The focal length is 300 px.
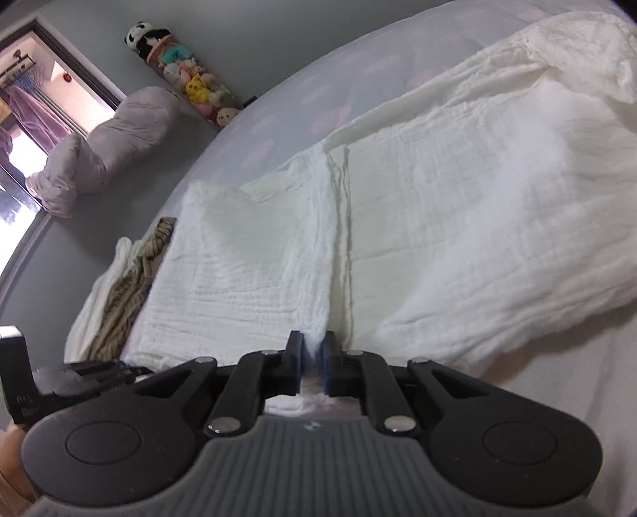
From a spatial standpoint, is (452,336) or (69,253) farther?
(69,253)

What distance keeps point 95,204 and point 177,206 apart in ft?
3.656

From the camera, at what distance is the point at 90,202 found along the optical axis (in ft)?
4.230

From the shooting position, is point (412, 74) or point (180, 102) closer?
point (412, 74)

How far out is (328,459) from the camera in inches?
1.92

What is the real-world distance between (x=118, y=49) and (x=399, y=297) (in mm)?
2492

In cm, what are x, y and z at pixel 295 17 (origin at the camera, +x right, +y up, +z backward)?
(-11.8, 150.8, -132.5)

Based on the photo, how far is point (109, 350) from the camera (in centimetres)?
38.6

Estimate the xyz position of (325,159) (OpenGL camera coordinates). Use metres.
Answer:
(0.009, 0.102, -0.269)

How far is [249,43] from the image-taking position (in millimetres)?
1532

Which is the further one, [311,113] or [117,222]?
[117,222]

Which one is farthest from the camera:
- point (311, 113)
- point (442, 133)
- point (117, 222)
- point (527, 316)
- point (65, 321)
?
point (117, 222)

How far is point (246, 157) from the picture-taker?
1.689 ft

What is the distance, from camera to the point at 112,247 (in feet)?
4.558

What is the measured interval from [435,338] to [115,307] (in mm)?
531

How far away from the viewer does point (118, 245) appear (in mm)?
622

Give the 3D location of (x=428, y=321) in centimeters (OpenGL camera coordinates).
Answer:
(4.7, -2.3, -11.7)

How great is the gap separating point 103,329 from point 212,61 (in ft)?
6.739

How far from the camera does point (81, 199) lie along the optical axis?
1.243 m

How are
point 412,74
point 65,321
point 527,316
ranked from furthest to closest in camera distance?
1. point 65,321
2. point 412,74
3. point 527,316

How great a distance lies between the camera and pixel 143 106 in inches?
56.67

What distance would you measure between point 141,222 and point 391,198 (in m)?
1.733

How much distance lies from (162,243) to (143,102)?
5.201 ft
